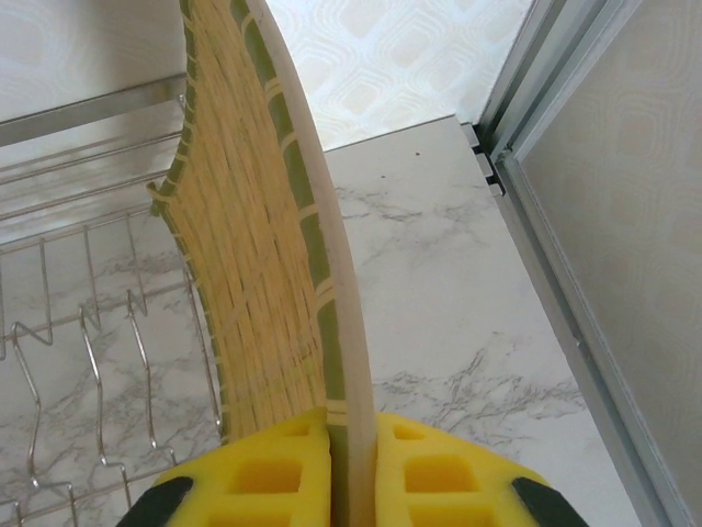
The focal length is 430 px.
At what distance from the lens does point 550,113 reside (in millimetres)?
321

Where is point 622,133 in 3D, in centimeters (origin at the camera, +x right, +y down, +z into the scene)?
(17.2, -8.4, 27.0)

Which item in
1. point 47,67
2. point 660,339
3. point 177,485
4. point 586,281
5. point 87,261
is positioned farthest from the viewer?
point 586,281

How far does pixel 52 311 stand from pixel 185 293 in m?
0.095

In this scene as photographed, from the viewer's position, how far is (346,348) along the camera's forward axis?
7.4 cm

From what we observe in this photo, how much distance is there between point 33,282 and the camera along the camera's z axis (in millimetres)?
307

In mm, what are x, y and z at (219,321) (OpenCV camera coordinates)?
(-79, 33, 260)

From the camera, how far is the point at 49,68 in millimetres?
203

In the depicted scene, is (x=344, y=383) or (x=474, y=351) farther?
(x=474, y=351)

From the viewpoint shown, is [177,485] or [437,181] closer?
[177,485]

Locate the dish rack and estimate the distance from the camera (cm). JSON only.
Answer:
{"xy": [77, 363], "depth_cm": 29.6}

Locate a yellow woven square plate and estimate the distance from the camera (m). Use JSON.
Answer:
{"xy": [258, 253], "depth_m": 0.183}

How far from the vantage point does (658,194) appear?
257 millimetres

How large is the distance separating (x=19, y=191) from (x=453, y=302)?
294 millimetres

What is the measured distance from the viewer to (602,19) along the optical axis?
0.246 m

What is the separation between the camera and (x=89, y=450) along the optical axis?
281mm

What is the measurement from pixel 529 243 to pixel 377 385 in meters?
0.173

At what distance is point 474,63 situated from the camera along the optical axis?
0.299m

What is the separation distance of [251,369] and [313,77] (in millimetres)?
176
